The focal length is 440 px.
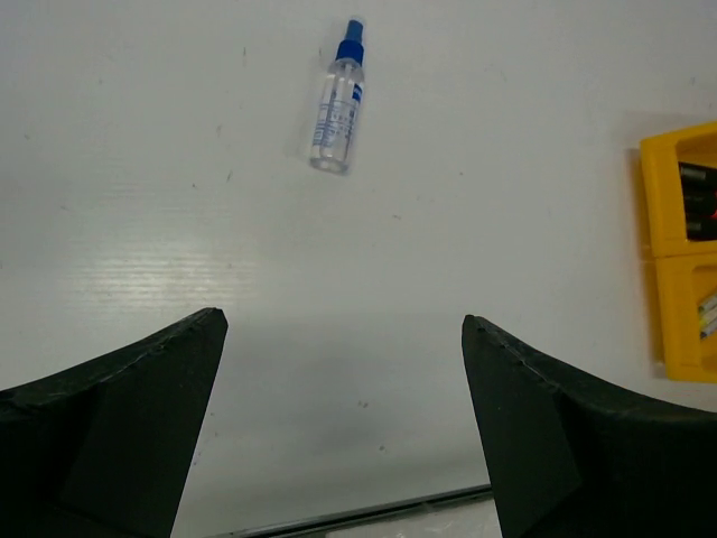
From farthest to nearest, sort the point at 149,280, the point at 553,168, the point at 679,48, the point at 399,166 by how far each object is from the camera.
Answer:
the point at 679,48, the point at 553,168, the point at 399,166, the point at 149,280

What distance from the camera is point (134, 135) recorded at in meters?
0.33

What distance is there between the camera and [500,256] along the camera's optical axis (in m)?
0.41

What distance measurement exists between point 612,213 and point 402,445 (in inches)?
12.45

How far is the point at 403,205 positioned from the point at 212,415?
230 mm

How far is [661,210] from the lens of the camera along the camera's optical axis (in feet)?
1.40

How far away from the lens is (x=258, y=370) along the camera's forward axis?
0.34 metres

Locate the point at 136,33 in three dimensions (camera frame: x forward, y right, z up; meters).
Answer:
(0.337, -0.172, 0.186)

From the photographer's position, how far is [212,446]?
1.071 feet

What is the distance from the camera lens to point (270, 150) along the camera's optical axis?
1.175ft

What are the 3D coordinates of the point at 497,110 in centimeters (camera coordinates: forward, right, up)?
(42.4, 13.5, 15.7)

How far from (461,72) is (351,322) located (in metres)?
0.26

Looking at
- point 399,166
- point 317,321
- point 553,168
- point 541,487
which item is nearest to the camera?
point 541,487

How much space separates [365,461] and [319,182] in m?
0.23

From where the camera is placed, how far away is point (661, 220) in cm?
42.7

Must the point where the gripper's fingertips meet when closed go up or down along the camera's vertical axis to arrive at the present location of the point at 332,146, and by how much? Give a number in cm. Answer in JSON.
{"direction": "up", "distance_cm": 11.6}

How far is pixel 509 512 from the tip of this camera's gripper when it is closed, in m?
0.07

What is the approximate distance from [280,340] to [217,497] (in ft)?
0.41

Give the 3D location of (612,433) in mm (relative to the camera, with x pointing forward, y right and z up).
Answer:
(61, 35, -22)

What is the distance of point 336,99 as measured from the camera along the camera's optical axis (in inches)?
13.71

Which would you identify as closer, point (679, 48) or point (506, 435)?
point (506, 435)

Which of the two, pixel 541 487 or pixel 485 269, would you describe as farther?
pixel 485 269

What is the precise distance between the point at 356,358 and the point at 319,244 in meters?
0.10

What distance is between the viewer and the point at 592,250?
1.442ft

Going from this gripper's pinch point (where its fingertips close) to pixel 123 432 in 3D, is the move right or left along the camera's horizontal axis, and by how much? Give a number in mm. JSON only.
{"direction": "left", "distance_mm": 42}

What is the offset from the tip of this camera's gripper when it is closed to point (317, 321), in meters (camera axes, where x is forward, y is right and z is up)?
(0.207, -0.027, -0.022)

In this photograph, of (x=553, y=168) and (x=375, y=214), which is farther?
(x=553, y=168)
